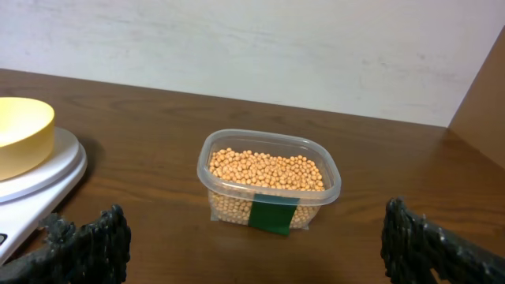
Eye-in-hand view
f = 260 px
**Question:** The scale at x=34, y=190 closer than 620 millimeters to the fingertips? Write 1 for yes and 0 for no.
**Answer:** 1

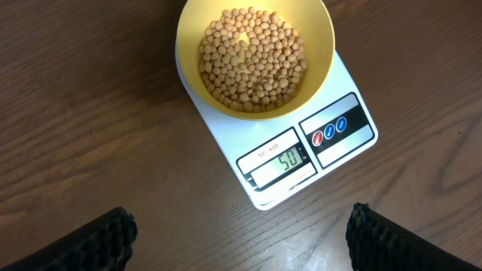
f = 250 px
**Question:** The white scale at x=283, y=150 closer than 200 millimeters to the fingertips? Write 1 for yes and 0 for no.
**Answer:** 1

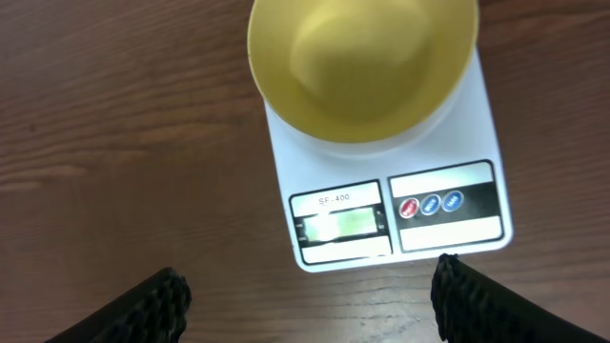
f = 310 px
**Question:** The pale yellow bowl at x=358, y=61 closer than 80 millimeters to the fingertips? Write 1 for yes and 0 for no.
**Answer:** 0

